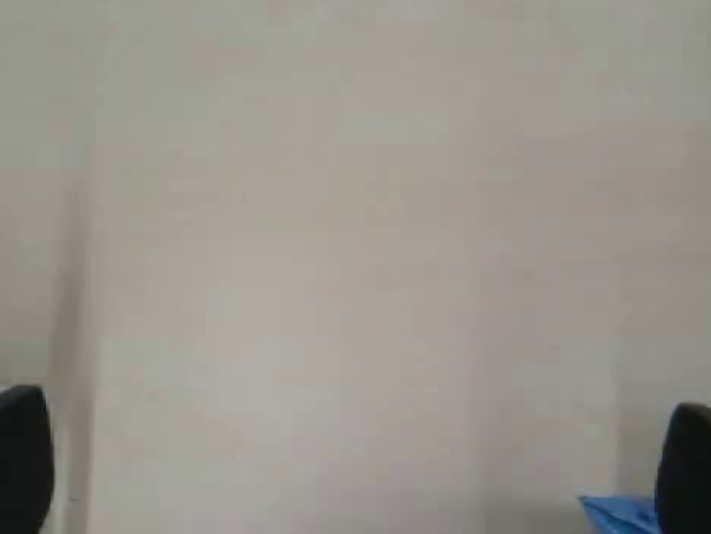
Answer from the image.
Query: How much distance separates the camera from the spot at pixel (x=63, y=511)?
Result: About 34.1 centimeters.
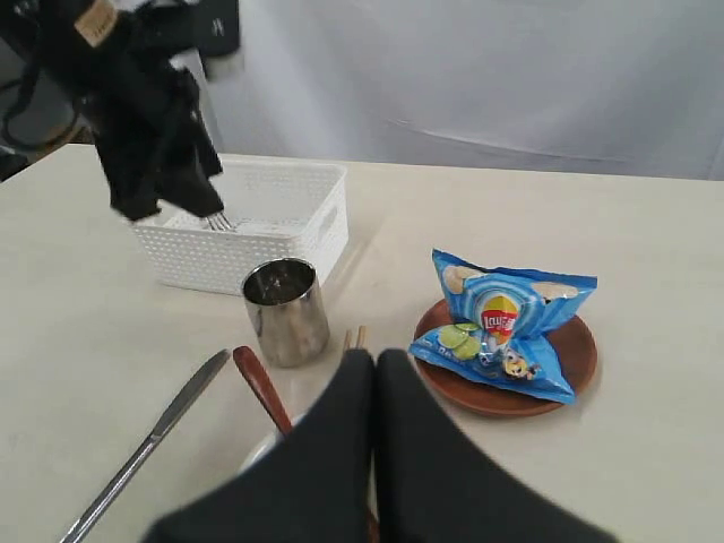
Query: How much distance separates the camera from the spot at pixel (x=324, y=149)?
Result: About 114.3 centimeters.
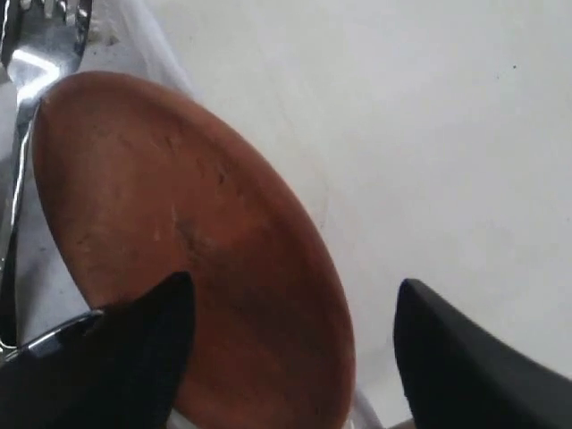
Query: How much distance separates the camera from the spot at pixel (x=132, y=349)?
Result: About 7.8 centimeters.
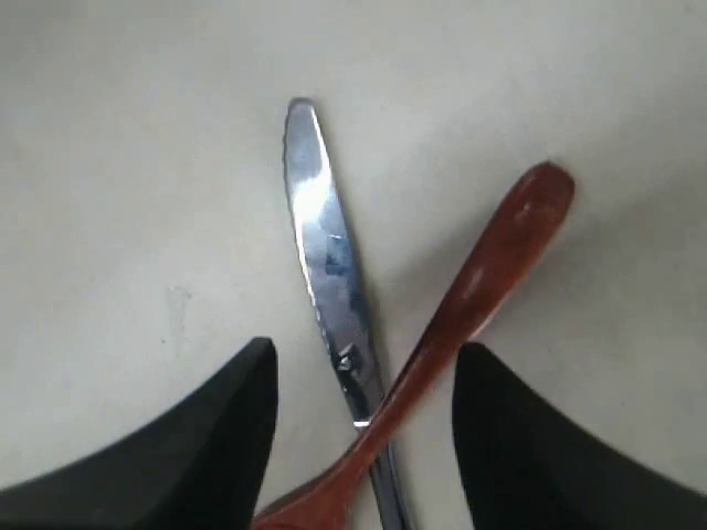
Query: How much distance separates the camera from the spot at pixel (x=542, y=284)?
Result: About 14.6 centimeters.
